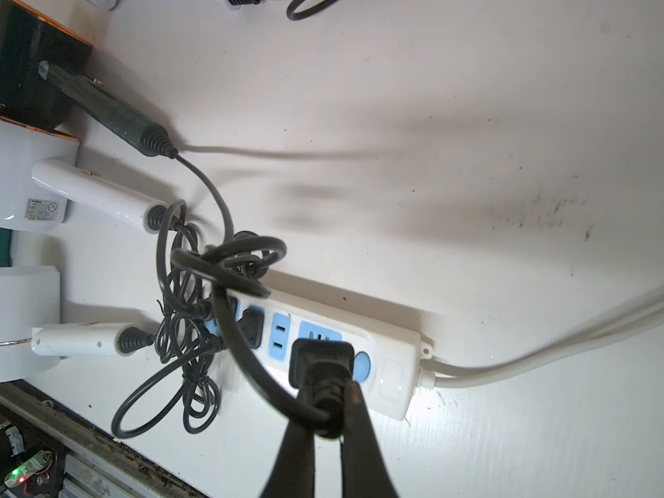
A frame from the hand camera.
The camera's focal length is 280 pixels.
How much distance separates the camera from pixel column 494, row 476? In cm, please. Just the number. 19.6
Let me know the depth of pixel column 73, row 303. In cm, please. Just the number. 33.3
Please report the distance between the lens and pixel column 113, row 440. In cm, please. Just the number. 32.9
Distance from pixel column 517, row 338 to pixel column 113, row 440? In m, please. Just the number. 0.441
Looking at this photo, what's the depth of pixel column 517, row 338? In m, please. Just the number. 0.189
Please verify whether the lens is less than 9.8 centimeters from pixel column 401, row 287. no
